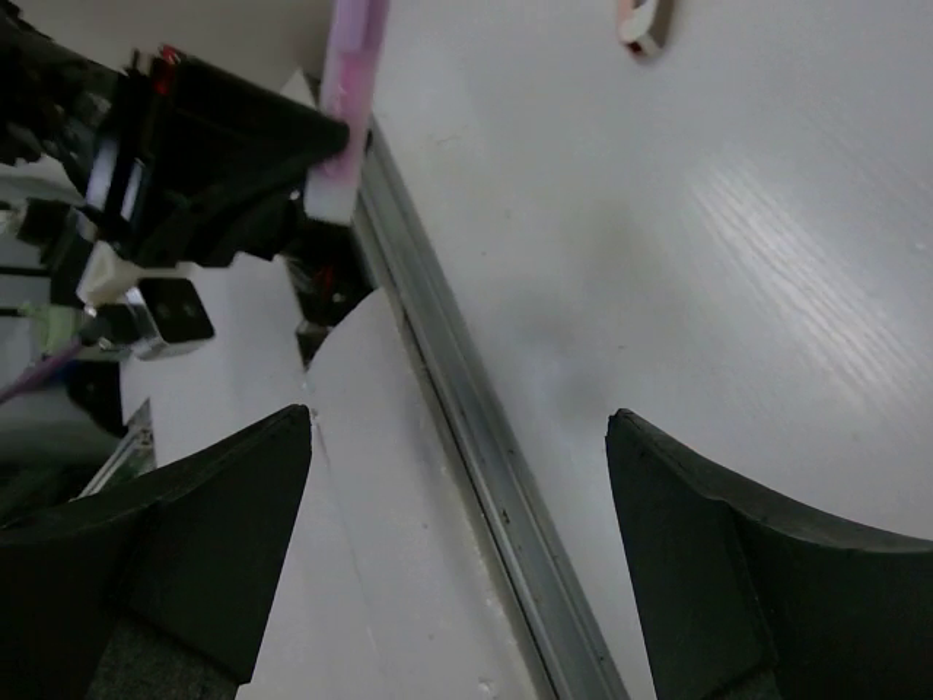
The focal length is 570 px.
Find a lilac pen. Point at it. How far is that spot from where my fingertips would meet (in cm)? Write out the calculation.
Where the fingertips would meet: pixel (456, 419), depth ≈ 14.9 cm
Lilac pen: pixel (357, 28), depth ≈ 24.3 cm
Forward = object depth − fingertip depth = 24.3 − 14.9 = 9.4 cm
Right of the fingertips ≈ -4.6 cm
Down from the fingertips ≈ -15.5 cm
Distance = √(forward² + right² + down²) = √(9.4² + (-4.6)² + (-15.5)²) = 18.7 cm
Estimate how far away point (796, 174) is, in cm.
35.1
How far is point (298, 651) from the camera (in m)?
0.567
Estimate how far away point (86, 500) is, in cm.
8.3
